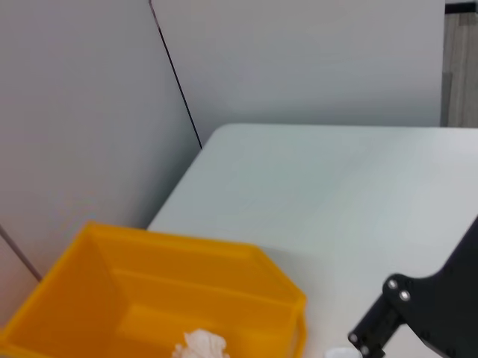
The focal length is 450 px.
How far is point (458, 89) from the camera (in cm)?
177.4
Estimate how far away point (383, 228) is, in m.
0.509
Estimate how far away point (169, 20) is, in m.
0.685
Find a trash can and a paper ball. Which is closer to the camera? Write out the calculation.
Trash can: at (149, 290), depth ≈ 47.4 cm
Paper ball: at (201, 346), depth ≈ 39.9 cm
Comparison: 39.9 < 47.4
Answer: paper ball
